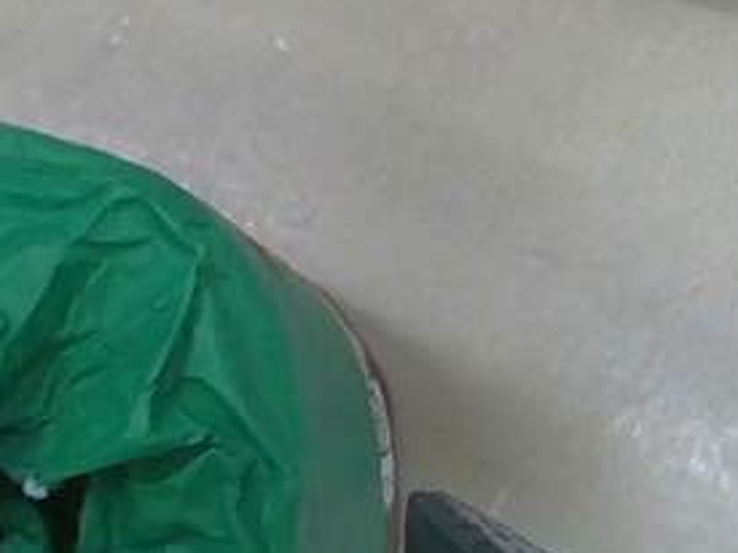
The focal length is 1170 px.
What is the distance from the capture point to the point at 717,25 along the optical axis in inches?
11.01

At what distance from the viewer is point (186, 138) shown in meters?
0.292

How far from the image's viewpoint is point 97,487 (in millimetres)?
158

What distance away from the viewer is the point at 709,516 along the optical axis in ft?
0.880

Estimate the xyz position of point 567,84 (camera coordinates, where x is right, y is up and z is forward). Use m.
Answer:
(0.045, 0.045, 0.282)

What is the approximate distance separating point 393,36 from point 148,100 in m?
0.064

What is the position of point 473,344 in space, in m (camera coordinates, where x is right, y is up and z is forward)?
(0.023, -0.015, 0.278)

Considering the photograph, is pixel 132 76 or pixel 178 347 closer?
pixel 178 347

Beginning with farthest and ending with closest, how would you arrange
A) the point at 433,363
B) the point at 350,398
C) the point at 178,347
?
the point at 433,363 → the point at 350,398 → the point at 178,347

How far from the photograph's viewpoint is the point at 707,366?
10.70 inches

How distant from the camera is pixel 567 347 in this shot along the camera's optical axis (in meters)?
0.275

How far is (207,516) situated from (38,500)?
0.078ft

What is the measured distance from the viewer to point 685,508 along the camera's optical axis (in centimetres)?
26.9

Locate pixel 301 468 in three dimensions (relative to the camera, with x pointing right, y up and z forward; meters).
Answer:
(-0.010, -0.026, 0.162)

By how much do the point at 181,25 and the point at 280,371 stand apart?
15.6cm

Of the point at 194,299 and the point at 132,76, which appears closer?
the point at 194,299

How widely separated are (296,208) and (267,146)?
0.018m

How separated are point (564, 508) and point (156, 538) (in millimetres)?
136

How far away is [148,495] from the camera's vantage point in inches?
6.18

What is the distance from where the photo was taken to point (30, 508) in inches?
6.27

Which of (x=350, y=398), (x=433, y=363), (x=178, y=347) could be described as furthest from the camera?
(x=433, y=363)

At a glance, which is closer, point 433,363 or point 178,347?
point 178,347

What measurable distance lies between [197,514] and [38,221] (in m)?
0.048
